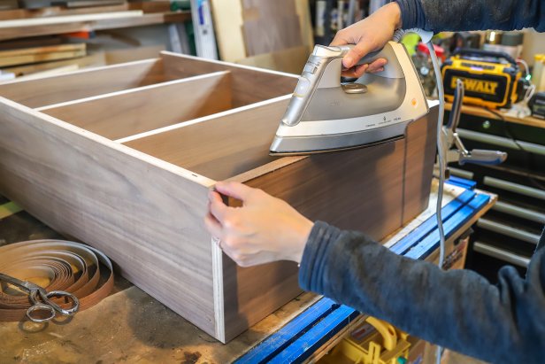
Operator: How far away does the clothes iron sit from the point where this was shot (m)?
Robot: about 1.3 m
